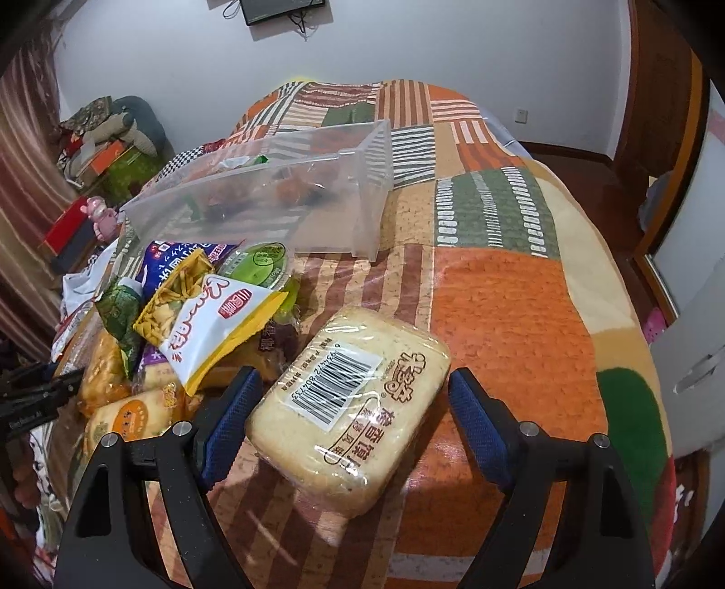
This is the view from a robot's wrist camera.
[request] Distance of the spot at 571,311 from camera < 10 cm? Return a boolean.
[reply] False
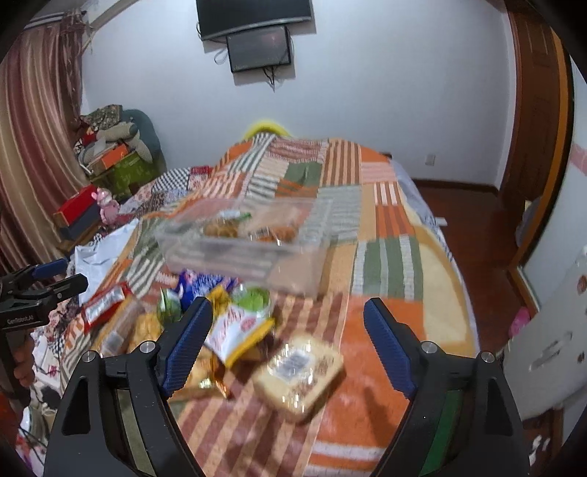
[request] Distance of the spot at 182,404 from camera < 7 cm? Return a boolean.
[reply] False
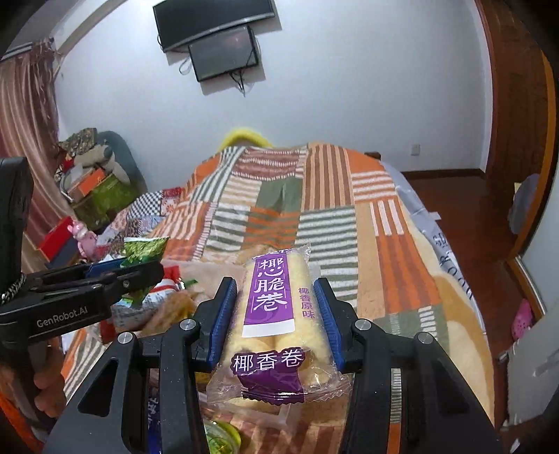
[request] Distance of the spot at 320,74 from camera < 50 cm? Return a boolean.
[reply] False
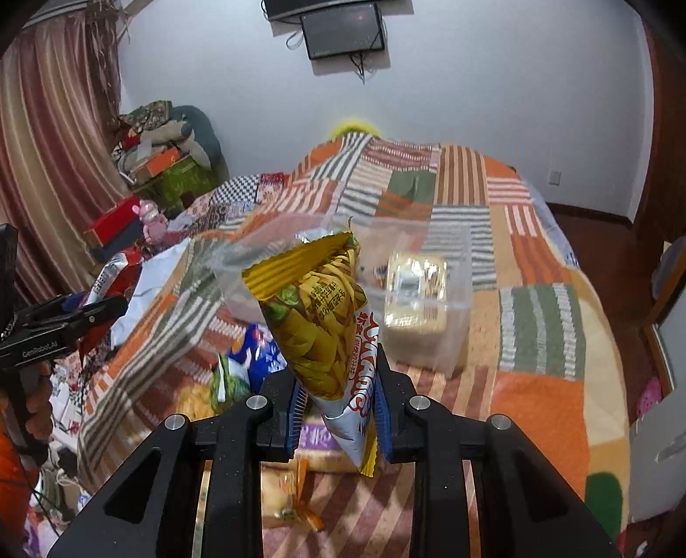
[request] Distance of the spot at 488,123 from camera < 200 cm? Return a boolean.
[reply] True
